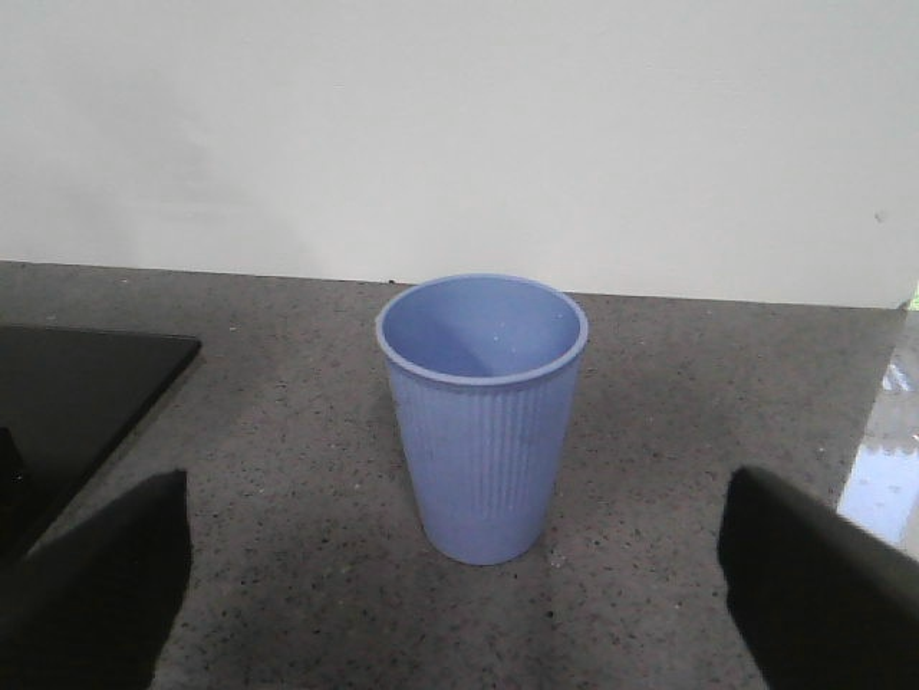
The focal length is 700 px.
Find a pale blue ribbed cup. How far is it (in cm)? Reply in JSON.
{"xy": [483, 348], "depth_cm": 31.8}
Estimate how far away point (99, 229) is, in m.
0.548
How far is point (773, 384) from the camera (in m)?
0.417
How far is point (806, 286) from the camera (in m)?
0.486
